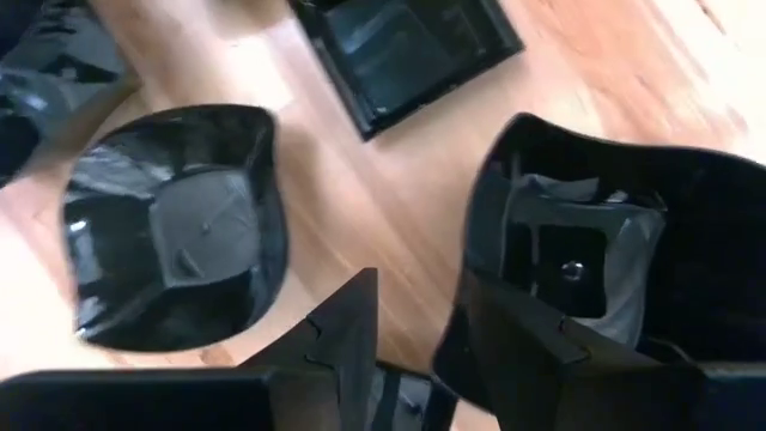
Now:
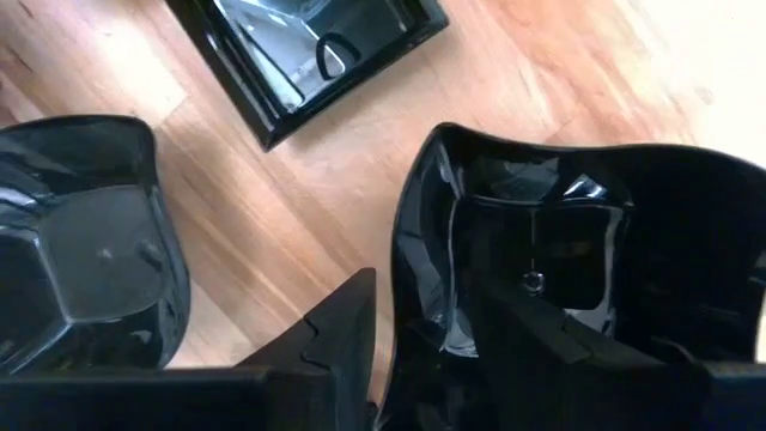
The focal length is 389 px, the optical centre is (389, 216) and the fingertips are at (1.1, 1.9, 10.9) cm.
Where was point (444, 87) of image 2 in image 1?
[511, 103]
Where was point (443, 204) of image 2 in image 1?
[505, 195]
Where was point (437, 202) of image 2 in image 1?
[502, 192]
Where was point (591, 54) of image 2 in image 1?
[640, 81]
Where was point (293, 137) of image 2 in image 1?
[383, 136]
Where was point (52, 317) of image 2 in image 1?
[155, 277]
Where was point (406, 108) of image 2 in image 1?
[478, 118]
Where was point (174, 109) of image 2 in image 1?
[280, 109]
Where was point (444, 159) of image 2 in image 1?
[516, 149]
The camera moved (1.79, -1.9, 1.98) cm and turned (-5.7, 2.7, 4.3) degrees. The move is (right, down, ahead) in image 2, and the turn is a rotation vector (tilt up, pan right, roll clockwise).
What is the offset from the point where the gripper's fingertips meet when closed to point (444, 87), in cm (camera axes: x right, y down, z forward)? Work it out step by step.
Same point in image 1: (511, 103)
Lens distortion: small
With the camera's turn undone = (511, 103) rotated by (5.7, -2.7, -4.3) degrees = (485, 53)
Disparity in x = 485 - 444 = 41 px
Pixels from centre = 485 - 389 = 96 px
Depth = (focal length * move right - pixels from centre * move ahead) / disparity = (389 * 1.79 - 96 * 1.98) / 41 = (696.31 - 190.08) / 41 = 506.23 / 41 = 12.3 cm
Right of the camera = (x - centre x) * depth / focal length = (444 - 389) * 12.3 / 389 = 1.7 cm
Down from the camera = (y - centre y) * depth / focal length = (87 - 216) * 12.3 / 389 = -4.1 cm
From the fingertips = (right, down, depth) - fingertips = (1.7, -4.1, 12.3) - (1.1, 1.9, 10.9) = (0.6, -6.0, 1.4) cm
Between the fingers? no
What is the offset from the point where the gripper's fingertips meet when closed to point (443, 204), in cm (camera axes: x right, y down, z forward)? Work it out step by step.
Same point in image 1: (505, 195)
Lens distortion: small
With the camera's turn undone = (505, 195) rotated by (5.7, -2.7, -4.3) degrees = (483, 148)
Disparity in y = 148 - 204 = -56 px
Pixels from centre = 148 - 216 = -68 px
Depth = (focal length * move down - pixels from centre * move ahead) / disparity = (389 * (-1.9) - (-68) * 1.98) / (-56) = (-739.1 - (-134.64)) / (-56) = -604.46 / (-56) = 10.8 cm
Right of the camera = (x - centre x) * depth / focal length = (443 - 389) * 10.8 / 389 = 1.5 cm
Down from the camera = (y - centre y) * depth / focal length = (204 - 216) * 10.8 / 389 = -0.3 cm
From the fingertips = (right, down, depth) - fingertips = (1.5, -0.3, 10.8) - (1.1, 1.9, 10.9) = (0.4, -2.2, -0.1) cm
Between the fingers? no
